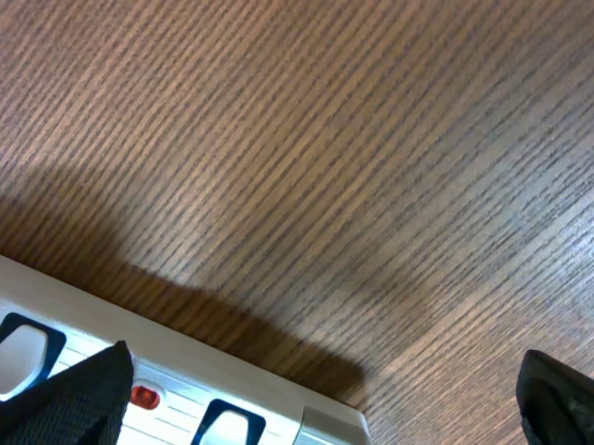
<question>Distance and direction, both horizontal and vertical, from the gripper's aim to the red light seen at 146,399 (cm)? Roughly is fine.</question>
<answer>4 centimetres to the left, 1 centimetre down</answer>
